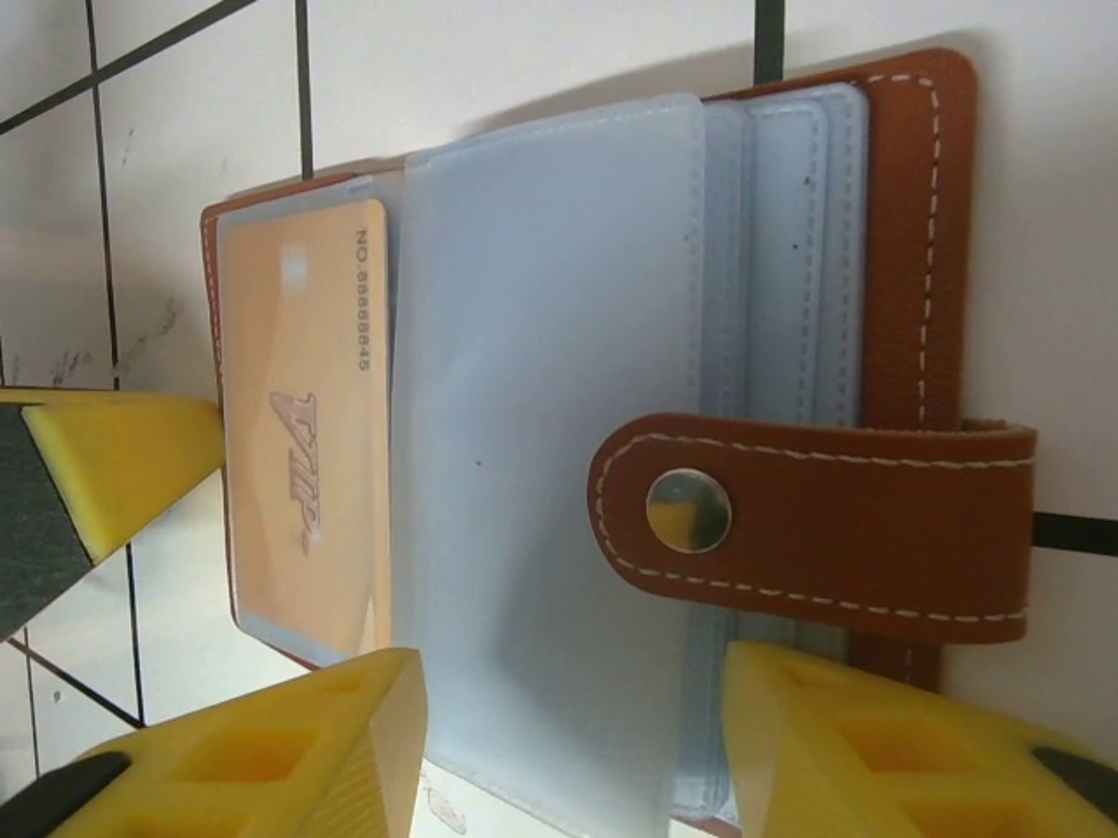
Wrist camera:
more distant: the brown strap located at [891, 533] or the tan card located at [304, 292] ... the tan card
